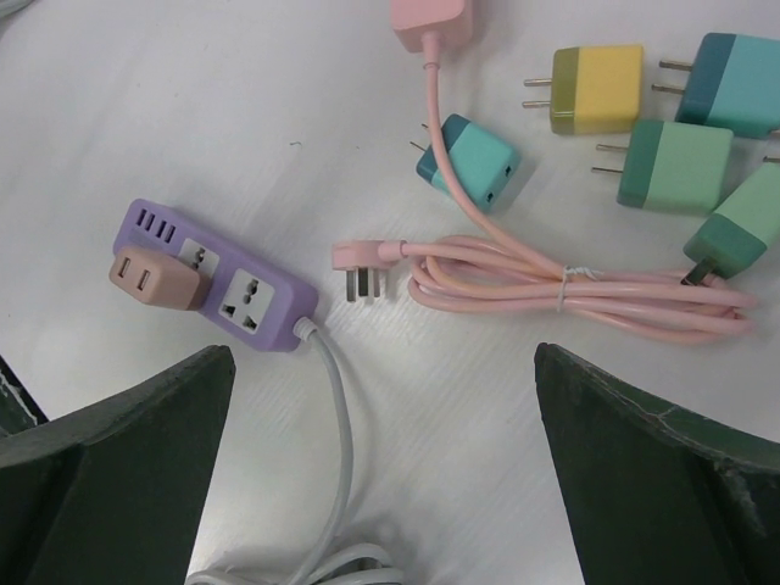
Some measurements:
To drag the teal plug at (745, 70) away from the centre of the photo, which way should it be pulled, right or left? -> right
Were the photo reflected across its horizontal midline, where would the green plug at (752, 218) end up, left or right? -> right
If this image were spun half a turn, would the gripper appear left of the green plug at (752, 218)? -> no
